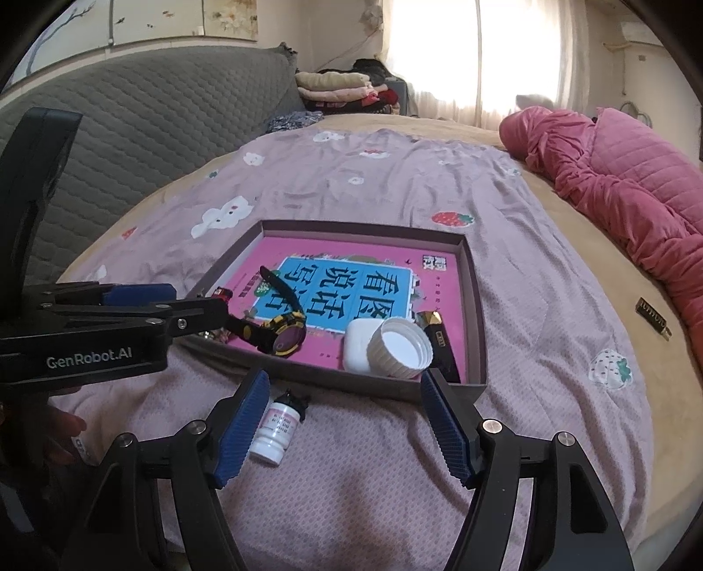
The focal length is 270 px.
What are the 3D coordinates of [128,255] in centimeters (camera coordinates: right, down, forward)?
(-42.1, -8.8, 39.0)

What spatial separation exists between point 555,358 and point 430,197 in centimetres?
37.4

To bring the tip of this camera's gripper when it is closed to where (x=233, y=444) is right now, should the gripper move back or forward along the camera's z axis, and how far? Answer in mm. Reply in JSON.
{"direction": "back", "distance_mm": 58}

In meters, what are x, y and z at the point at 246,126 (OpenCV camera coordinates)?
(-0.484, -0.840, 1.046)

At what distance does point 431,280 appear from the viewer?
0.31 meters

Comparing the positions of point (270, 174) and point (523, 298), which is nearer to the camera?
point (523, 298)

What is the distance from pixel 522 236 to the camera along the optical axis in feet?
1.27

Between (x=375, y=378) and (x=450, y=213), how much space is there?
0.37m

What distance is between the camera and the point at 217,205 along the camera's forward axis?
50.1 cm

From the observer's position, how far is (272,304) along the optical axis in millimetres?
294

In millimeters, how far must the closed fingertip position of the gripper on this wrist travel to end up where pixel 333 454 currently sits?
101

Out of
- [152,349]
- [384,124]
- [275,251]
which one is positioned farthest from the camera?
[384,124]

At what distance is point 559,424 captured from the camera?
0.553ft

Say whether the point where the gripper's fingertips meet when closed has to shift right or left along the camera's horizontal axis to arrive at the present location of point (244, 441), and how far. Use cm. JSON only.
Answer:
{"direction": "left", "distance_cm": 3.6}

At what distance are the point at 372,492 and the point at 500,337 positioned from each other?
0.617 ft

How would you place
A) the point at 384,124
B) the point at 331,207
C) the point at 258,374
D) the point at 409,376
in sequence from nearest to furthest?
the point at 258,374
the point at 409,376
the point at 331,207
the point at 384,124

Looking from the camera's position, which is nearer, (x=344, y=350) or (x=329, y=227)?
(x=344, y=350)

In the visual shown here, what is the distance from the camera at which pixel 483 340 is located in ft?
0.68

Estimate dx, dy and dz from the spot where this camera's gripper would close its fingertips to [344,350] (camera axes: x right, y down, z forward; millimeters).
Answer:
(-4, 5, 97)

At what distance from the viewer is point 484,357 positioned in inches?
7.70

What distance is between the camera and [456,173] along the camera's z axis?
56.9cm

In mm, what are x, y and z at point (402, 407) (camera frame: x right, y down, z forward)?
(44, 86, 204)

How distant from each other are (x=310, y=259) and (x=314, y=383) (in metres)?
0.18

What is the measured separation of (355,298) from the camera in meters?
0.29

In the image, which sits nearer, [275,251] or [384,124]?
[275,251]

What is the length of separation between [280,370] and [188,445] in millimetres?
156

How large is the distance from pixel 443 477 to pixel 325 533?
0.09 metres
